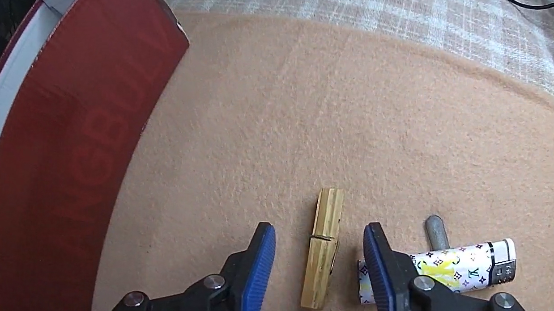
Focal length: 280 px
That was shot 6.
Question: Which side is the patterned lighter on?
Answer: Right

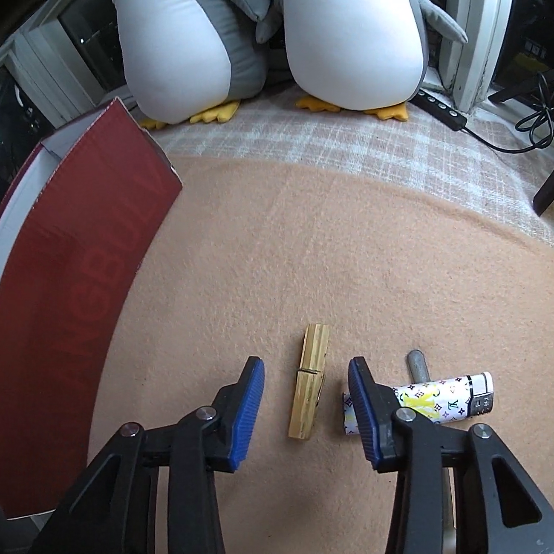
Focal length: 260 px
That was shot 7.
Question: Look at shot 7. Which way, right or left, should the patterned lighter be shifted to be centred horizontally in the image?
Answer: Left

